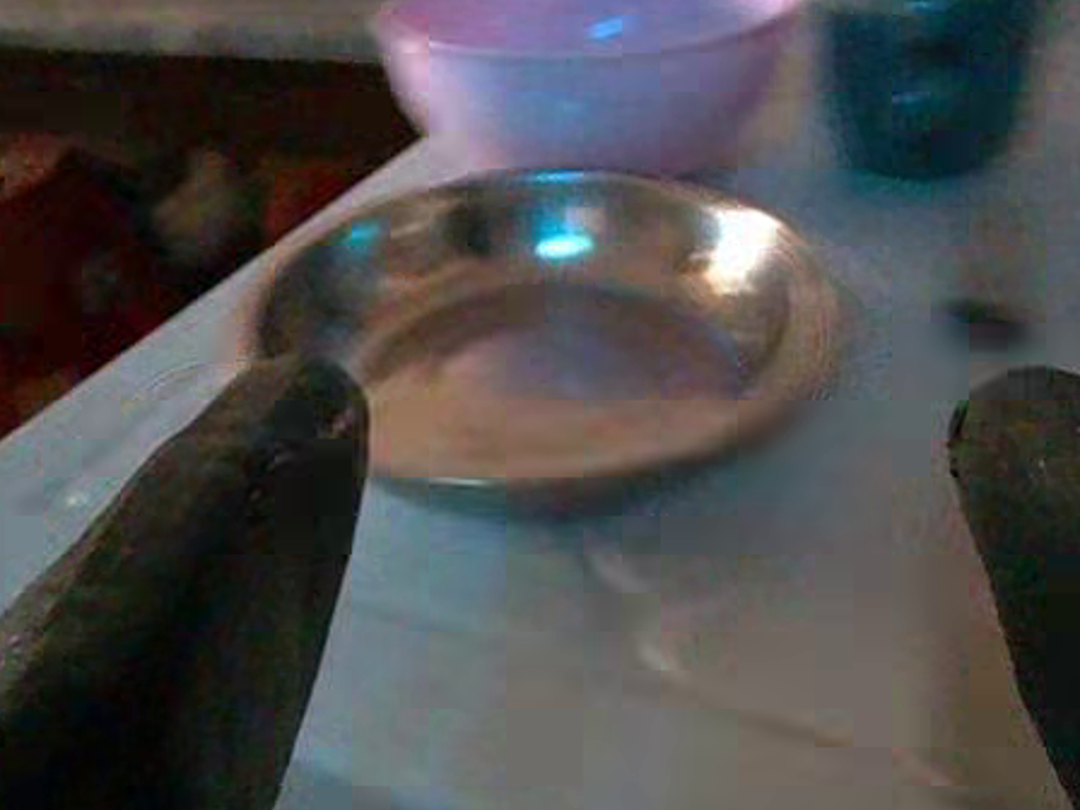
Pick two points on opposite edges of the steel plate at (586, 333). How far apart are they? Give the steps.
Physical span ≈ 13.5 cm
Endpoints: (254, 333), (840, 333)
Span in the image = 840 − 254 = 586 px
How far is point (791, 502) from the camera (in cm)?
20.0
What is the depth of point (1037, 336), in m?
0.244
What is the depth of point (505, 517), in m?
0.202
